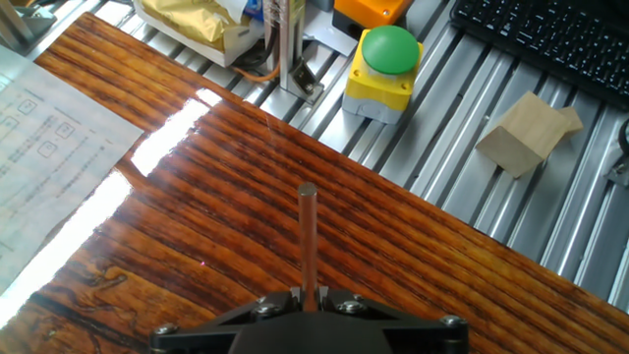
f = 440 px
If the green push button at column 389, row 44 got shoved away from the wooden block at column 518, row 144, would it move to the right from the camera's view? no
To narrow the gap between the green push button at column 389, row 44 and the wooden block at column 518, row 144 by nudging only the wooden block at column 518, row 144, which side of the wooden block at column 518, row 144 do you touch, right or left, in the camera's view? right
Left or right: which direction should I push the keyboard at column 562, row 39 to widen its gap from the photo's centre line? right
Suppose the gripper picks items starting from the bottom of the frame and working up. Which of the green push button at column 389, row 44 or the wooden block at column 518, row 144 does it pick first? the wooden block
